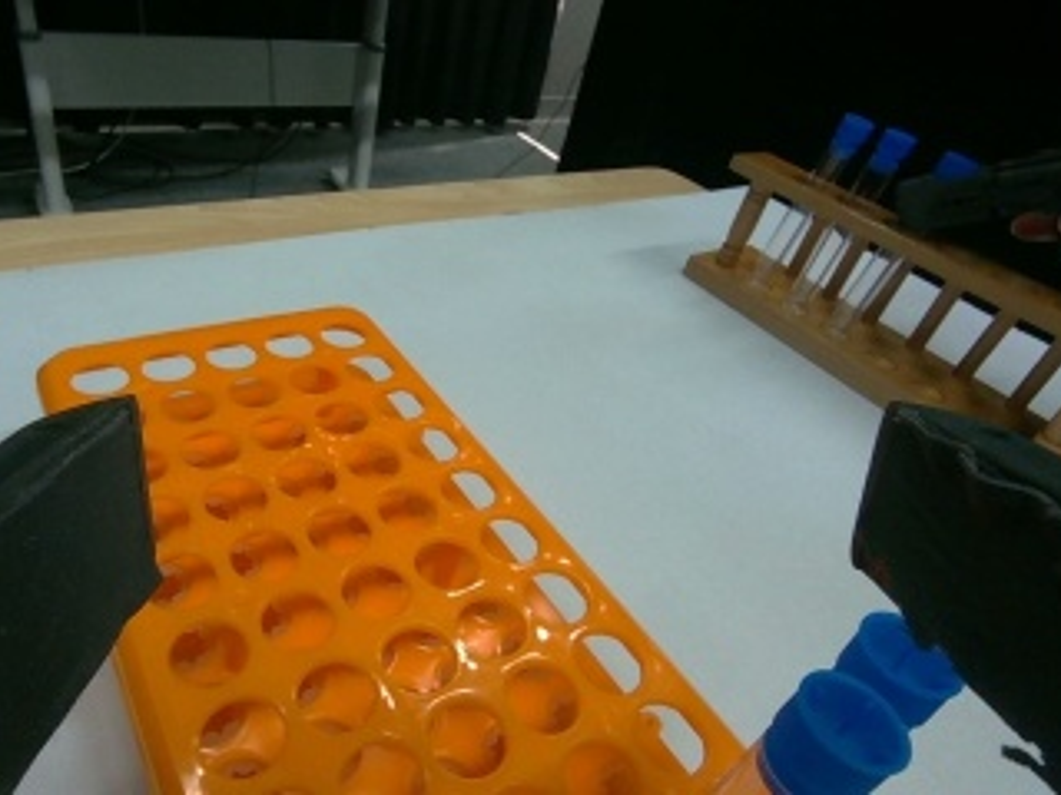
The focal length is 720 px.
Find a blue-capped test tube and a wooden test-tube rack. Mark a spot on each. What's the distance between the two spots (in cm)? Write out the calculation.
Blue-capped test tube: at (857, 127), depth: about 39.3 cm
Wooden test-tube rack: at (870, 356), depth: about 42.0 cm
Gap across the image: about 12.7 cm
Depth gap = 42.0 - 39.3 = 2.7 cm
Total distance = sqrt(gap across the image^2 + depth gap^2) = sqrt(12.7^2 + 2.7^2) = 13.0 cm
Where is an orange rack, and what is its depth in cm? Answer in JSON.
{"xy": [382, 644], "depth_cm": 18.0}
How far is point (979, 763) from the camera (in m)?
0.237
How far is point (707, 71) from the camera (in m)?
1.222
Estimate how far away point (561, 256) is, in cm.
48.6
